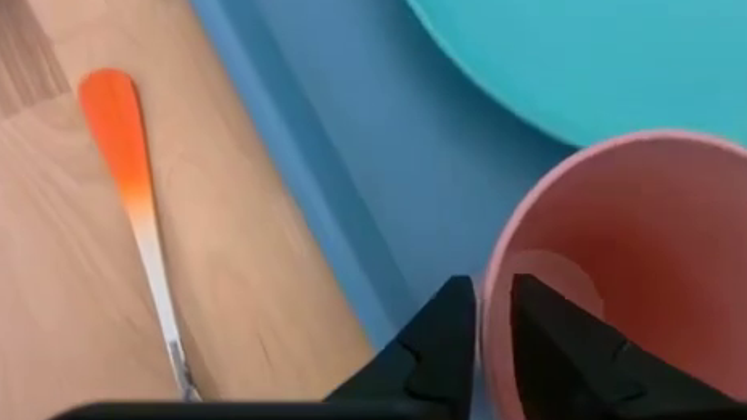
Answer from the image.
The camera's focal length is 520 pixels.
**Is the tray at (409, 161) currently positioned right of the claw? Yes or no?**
No

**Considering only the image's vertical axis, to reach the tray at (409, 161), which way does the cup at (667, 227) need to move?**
Up

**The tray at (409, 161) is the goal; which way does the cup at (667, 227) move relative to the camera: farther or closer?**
Farther

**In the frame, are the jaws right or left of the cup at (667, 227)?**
Left

